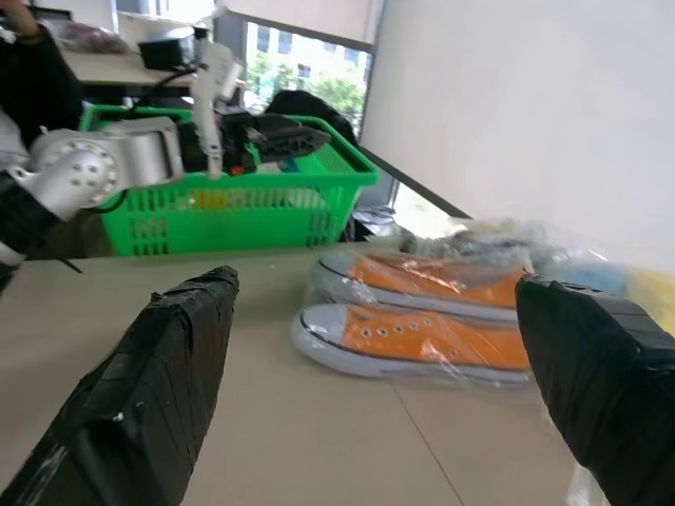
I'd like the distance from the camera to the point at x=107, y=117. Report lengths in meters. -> Estimated at 0.64 meters.
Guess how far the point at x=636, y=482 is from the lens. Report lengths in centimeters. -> The point at x=636, y=482 sits about 7 centimeters away.
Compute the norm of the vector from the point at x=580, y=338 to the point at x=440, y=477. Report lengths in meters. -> About 0.32 meters.
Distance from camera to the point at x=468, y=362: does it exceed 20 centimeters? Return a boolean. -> True
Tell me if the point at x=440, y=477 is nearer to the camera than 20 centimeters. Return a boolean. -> False
